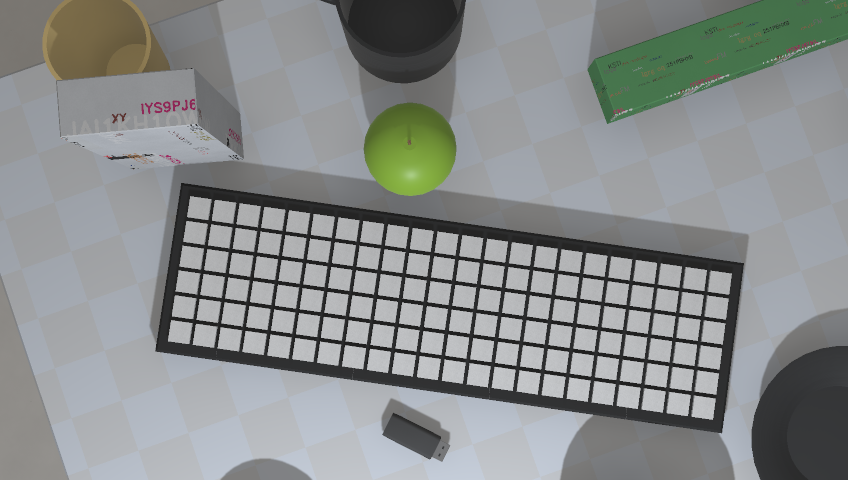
Q: From where this photo was taken, how far away is the plug at <415, 438> in meters?
A: Looks like 0.834 m.
Q: Estimate the camera's range to the keyboard at <450, 307>. Give it in meters.
A: I'd estimate 0.834 m.
Q: Need the closer of the box at <150, 118> and the cup at <100, 40> to the camera.
A: Closer: the box
Q: depth from camera for pixel <227, 336>
Give it in meters.
A: 0.831 m or so.
Q: What's the distance to pixel <843, 430> from the camera position in meters?
A: 0.839 m.
Q: What's the depth to pixel <599, 309> in meters?
A: Around 0.831 m.
